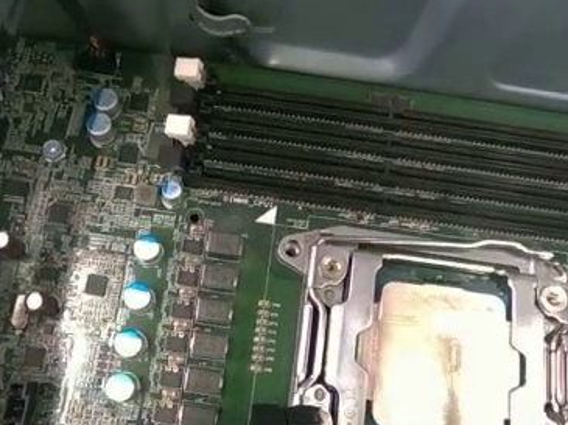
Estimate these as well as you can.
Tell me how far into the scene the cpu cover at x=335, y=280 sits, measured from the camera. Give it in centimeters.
Roughly 19.2 centimeters from the viewpoint.
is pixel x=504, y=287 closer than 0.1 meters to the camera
no
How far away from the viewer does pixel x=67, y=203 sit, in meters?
Pixel x=67, y=203 sits about 0.194 meters away.
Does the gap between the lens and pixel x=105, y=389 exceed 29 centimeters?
no
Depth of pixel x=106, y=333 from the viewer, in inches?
Pixel x=106, y=333 sits about 7.3 inches away.
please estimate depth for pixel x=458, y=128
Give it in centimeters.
Somewhere near 21.3 centimeters.
